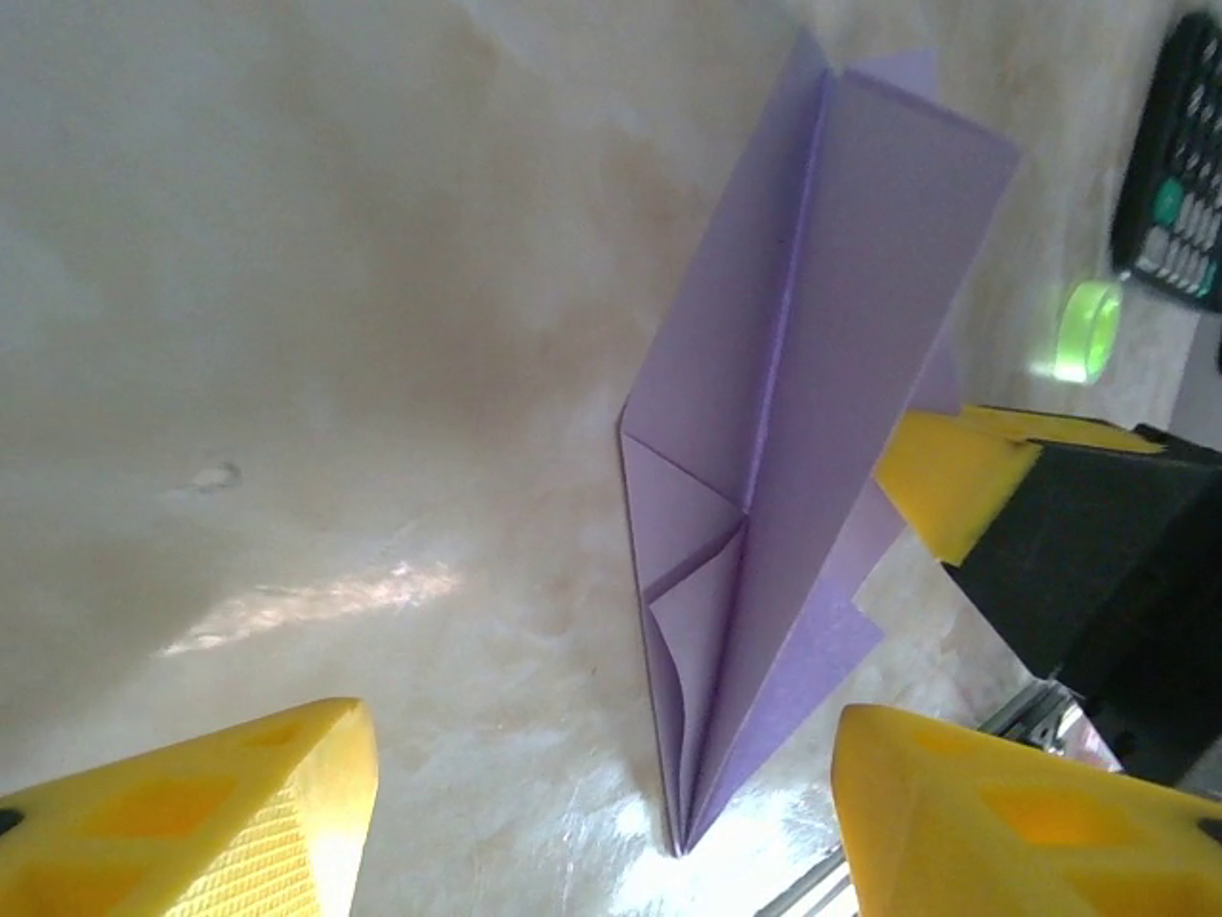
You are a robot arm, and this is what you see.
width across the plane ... 5.3 cm
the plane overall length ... 18.5 cm
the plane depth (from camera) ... 17.1 cm
